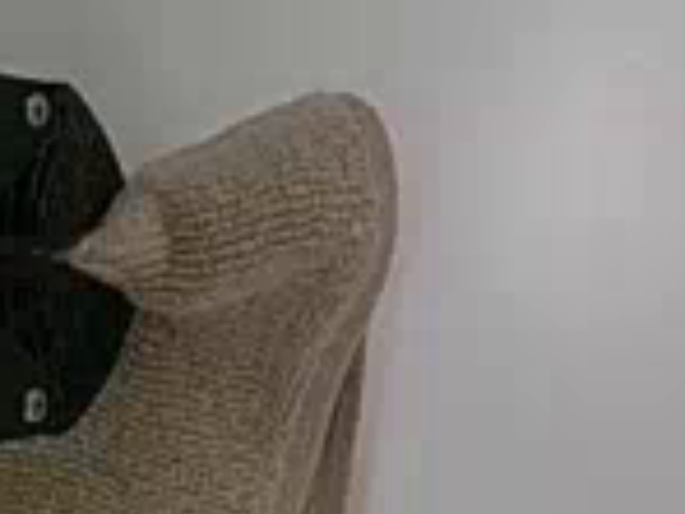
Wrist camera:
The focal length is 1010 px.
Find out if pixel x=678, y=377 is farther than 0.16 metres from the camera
yep
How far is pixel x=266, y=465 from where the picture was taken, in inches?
Its depth is about 9.7 inches.
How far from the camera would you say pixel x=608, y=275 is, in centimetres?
Roughly 33.4 centimetres from the viewpoint.
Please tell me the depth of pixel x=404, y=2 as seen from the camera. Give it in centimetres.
32.5 centimetres, roughly.
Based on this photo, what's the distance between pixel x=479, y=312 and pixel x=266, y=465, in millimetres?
Approximately 94 millimetres.
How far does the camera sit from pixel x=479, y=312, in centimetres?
31.0 centimetres from the camera.
